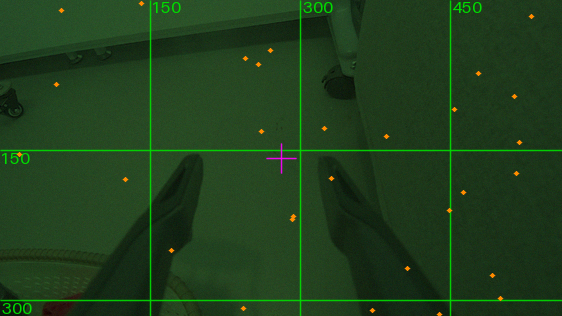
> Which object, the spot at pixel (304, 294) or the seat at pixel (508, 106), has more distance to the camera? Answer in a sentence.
The spot at pixel (304, 294), it's more distant.
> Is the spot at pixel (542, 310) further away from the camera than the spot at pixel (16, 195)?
nope
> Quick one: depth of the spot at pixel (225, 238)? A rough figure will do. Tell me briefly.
Depth: 41 centimeters.
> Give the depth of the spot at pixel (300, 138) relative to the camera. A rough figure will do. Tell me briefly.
Depth: 50 centimeters.
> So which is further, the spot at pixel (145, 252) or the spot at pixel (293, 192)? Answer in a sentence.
The spot at pixel (293, 192) is the more distant one.
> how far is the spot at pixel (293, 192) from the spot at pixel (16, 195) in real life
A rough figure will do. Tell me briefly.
Best guess: 52 centimeters.
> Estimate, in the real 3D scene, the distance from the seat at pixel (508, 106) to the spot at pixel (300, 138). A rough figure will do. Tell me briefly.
Looks like 37 centimeters.
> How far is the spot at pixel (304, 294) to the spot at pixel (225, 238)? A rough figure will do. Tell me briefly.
Best guess: 13 centimeters.
